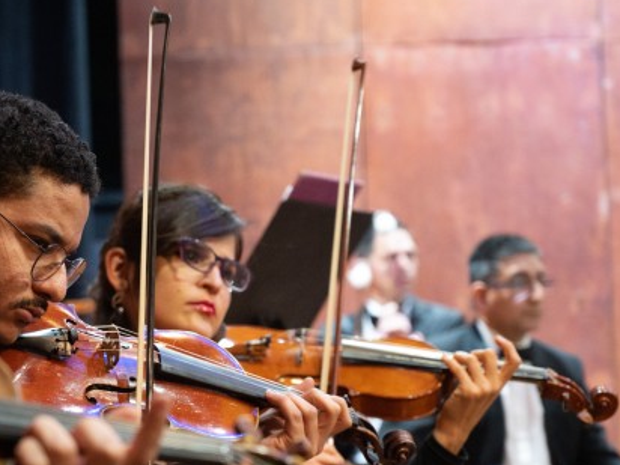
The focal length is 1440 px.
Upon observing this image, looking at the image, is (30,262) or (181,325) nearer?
(30,262)

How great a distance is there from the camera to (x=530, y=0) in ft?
20.8

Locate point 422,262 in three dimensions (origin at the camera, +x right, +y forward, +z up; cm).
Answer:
(48, 622, -13)

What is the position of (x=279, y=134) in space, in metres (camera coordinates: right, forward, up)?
(-0.13, 6.15, 0.41)

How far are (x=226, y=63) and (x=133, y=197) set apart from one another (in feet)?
10.8

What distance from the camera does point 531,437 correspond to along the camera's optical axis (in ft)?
15.3

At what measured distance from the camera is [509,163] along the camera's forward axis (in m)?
6.29

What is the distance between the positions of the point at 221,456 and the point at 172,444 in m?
0.05

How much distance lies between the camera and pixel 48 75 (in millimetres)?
5799

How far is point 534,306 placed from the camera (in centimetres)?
483

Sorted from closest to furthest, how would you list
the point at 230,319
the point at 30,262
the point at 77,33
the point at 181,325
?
the point at 30,262 → the point at 181,325 → the point at 230,319 → the point at 77,33

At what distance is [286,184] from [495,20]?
116 cm

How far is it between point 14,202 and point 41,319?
0.25m

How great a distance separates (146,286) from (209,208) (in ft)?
2.49

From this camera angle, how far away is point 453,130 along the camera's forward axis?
6289 mm

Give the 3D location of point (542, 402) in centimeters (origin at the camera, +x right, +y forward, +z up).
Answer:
(74, 467, -55)

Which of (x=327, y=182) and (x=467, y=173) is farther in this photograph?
(x=467, y=173)

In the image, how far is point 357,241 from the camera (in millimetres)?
3411

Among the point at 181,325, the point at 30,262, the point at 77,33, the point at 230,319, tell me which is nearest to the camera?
the point at 30,262

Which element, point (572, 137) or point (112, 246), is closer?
point (112, 246)

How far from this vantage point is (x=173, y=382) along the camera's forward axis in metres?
2.26

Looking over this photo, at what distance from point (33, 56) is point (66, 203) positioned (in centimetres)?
386

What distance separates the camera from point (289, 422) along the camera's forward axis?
2.17 m
